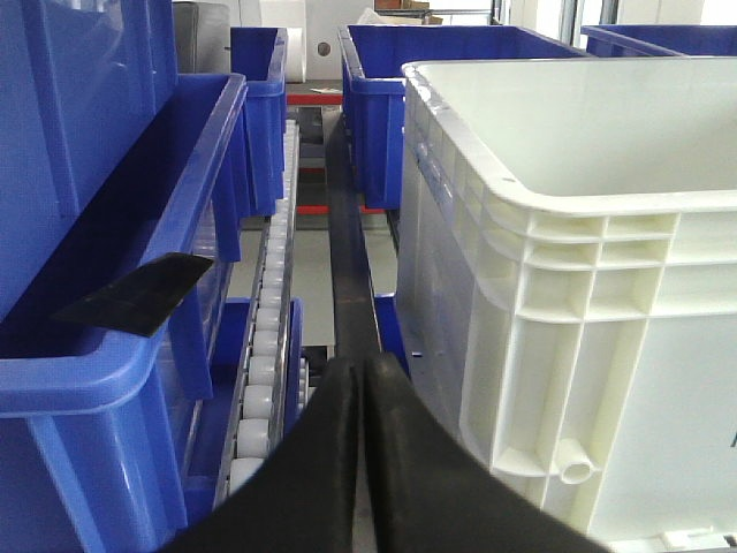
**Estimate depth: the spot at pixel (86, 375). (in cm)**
around 21.3 centimetres

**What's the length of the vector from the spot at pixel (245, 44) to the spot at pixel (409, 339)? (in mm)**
around 810 millimetres

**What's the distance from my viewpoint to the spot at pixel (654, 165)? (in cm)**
around 51.2 centimetres

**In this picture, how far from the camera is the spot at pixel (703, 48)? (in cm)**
around 112.1 centimetres

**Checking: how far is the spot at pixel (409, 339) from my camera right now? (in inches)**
around 18.8 inches

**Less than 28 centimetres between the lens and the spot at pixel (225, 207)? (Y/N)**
N

